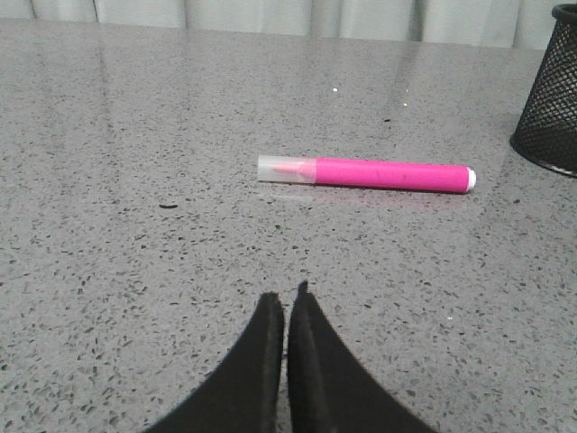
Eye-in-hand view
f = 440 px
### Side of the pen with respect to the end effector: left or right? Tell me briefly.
Right for the pen.

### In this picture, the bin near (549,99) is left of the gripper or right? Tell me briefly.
It's right for the bin.

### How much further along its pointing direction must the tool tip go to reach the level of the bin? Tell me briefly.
19.7 cm or so.

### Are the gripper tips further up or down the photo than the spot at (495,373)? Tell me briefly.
In the photo, the gripper tips appear further up.

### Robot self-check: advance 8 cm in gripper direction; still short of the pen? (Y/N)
Y.

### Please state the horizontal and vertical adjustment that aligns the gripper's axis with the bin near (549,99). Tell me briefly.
It's 17.3 cm to the right and 3.0 cm up.

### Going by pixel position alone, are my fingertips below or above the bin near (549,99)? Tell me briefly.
In the 2D image, the fingertips are below the bin near (549,99).

